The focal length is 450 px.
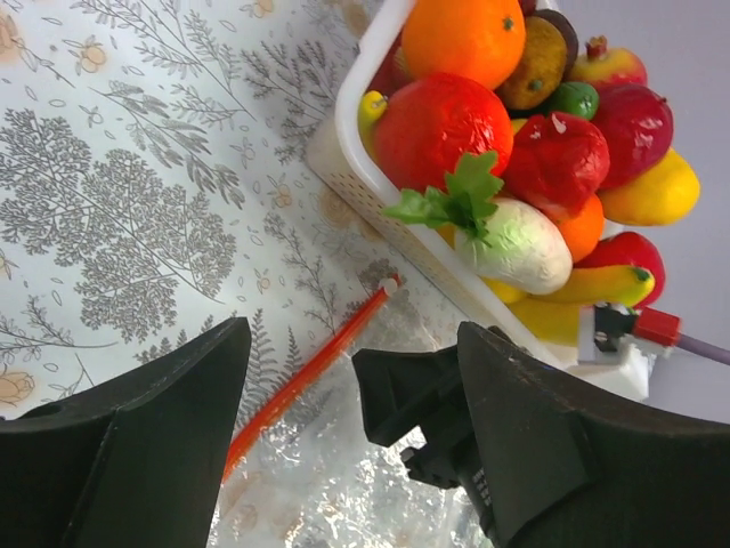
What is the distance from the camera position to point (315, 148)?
324mm

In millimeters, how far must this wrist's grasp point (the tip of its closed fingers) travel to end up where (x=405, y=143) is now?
140

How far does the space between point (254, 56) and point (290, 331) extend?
0.20 metres

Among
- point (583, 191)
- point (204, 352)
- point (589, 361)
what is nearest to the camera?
point (204, 352)

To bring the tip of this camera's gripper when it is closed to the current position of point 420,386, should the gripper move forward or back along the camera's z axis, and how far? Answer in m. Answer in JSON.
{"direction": "forward", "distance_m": 0.127}

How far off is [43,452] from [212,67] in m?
0.31

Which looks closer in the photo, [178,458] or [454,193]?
[178,458]

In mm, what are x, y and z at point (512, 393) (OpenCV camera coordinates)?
(35, 26, 99)

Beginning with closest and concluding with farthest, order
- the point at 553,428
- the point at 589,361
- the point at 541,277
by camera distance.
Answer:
the point at 553,428, the point at 589,361, the point at 541,277

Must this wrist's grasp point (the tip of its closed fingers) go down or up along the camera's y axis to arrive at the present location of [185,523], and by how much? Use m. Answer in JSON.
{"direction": "down", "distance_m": 0.036}

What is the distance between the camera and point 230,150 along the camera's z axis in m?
0.31

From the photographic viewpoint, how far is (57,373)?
25.2cm

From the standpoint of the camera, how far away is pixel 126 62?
27.0 cm

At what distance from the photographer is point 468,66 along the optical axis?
0.26m

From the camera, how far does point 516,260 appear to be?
27.7 cm

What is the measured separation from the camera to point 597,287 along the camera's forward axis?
33.7 centimetres

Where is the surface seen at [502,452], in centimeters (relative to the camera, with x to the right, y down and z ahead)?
(3.5, 4.2, 10.7)

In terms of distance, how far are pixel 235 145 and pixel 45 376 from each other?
18.6cm

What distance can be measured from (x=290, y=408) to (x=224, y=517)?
88 mm

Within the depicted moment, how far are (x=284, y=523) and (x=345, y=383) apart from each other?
0.12m

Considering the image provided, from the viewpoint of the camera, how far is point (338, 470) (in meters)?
0.38

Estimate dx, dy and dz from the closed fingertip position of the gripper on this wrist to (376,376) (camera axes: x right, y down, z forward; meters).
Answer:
(0.015, 0.048, 0.153)

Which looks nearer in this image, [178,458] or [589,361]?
[178,458]

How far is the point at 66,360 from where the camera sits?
25.4cm

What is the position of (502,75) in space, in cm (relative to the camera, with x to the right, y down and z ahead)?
(9.2, -12.7, 27.9)

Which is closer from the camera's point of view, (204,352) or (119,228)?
(204,352)

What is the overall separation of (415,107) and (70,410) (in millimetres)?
220
